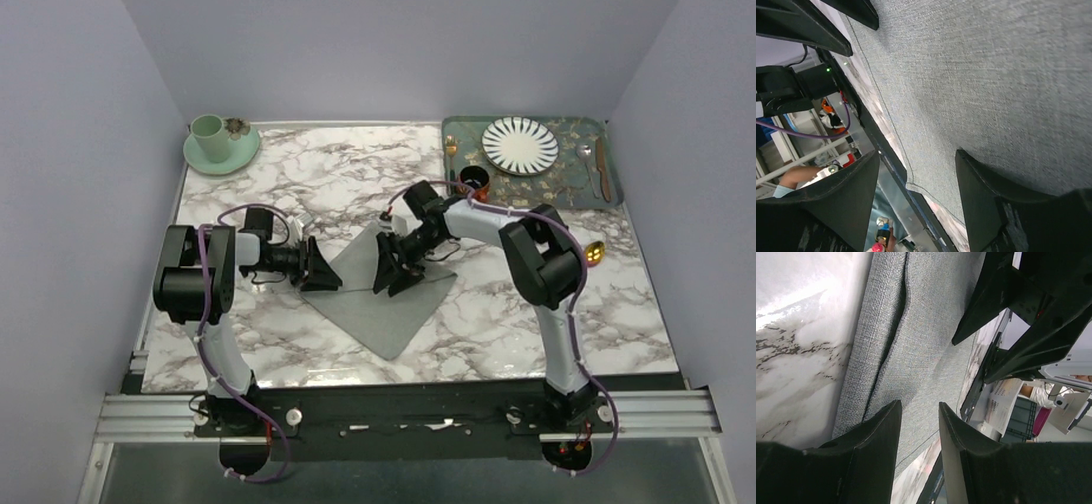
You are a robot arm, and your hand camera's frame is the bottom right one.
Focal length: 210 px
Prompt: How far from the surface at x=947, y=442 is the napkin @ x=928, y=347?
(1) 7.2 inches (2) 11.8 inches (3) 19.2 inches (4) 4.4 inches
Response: 4

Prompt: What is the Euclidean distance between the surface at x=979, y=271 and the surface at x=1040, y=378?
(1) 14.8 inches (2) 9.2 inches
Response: 1

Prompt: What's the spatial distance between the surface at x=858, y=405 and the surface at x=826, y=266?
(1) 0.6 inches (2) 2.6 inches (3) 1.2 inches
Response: 2

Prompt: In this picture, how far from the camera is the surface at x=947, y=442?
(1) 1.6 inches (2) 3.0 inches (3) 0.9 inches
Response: 2

